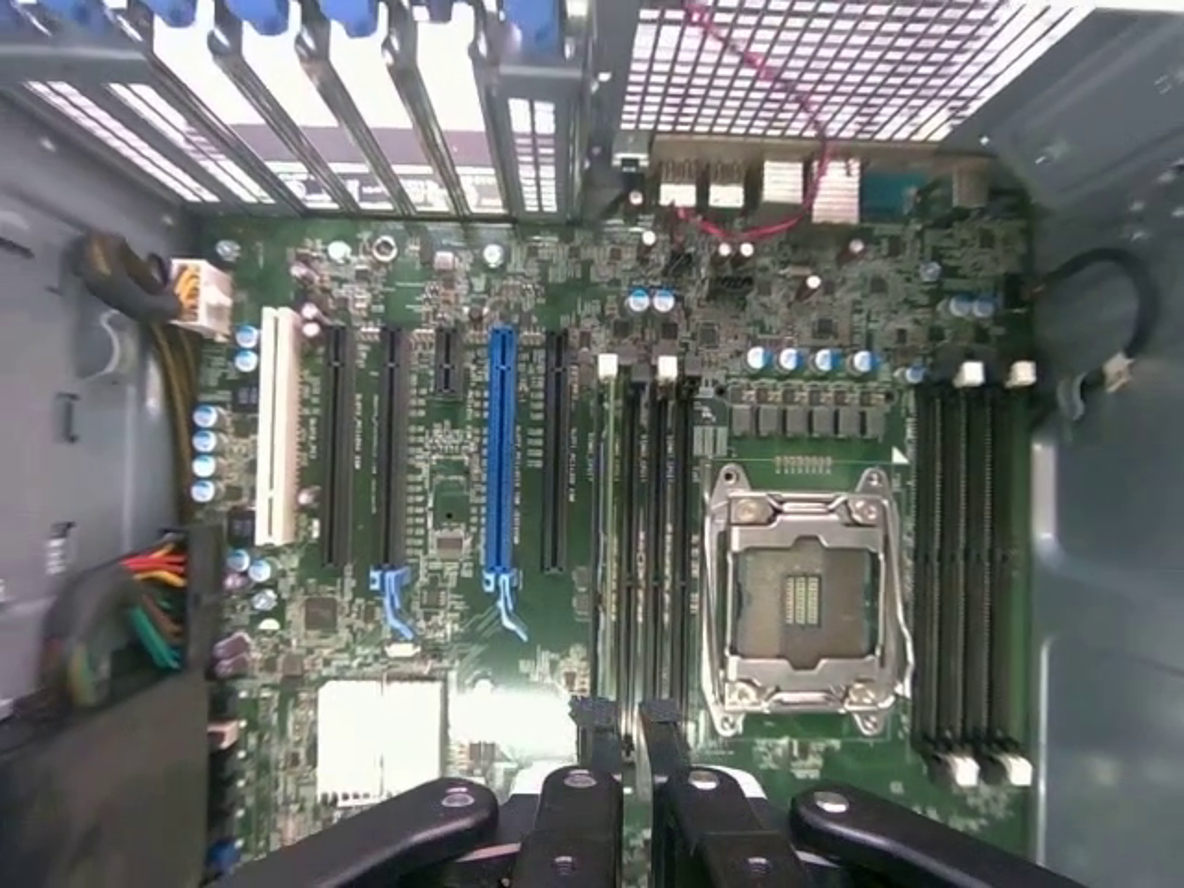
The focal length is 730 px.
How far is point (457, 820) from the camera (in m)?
0.086
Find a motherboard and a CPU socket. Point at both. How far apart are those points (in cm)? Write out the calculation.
Motherboard: at (524, 472), depth ≈ 27.9 cm
CPU socket: at (803, 605), depth ≈ 27.9 cm
Offset in the image plane ≈ 11.9 cm
Depth offset = 27.9 - 27.9 = 0.0 cm
Total distance = sqrt(offset in the image plane^2 + depth offset^2) = sqrt(11.9^2 + 0.0^2) = 11.9 cm
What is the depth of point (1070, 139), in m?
0.212
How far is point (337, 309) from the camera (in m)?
0.278
